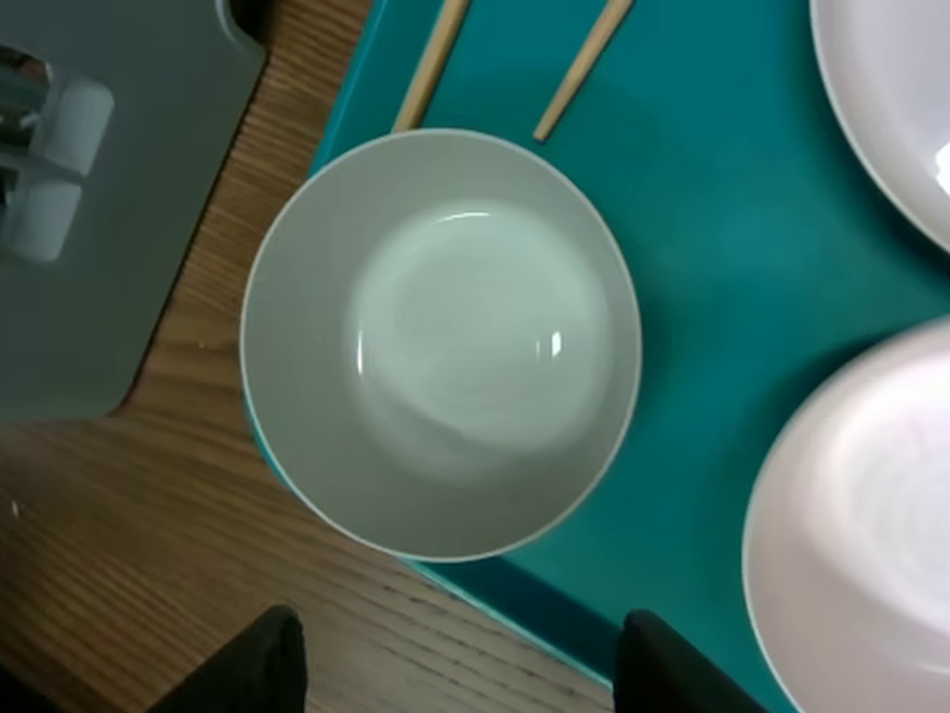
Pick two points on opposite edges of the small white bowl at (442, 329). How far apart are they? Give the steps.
Actual span ≈ 12.1 cm
Edges: (441, 131), (441, 559)
Span in the image = 559 - 131 = 428 px
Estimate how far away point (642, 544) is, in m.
0.227
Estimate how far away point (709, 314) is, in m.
0.215
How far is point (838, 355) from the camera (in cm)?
20.4
